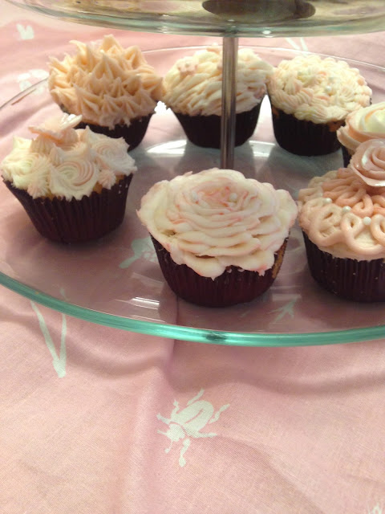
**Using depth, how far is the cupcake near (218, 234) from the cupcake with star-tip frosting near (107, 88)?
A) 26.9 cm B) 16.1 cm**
B)

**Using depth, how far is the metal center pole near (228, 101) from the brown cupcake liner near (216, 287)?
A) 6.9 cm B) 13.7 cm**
B)

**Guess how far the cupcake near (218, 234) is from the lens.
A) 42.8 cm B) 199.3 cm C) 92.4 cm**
A)

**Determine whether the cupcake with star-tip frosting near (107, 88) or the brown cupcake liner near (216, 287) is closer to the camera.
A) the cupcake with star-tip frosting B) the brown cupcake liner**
B)

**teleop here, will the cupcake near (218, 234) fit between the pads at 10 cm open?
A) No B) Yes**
B)

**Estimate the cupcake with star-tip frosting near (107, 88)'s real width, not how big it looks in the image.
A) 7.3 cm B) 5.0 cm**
A)

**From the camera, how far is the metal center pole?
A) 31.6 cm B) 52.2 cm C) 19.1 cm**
B)

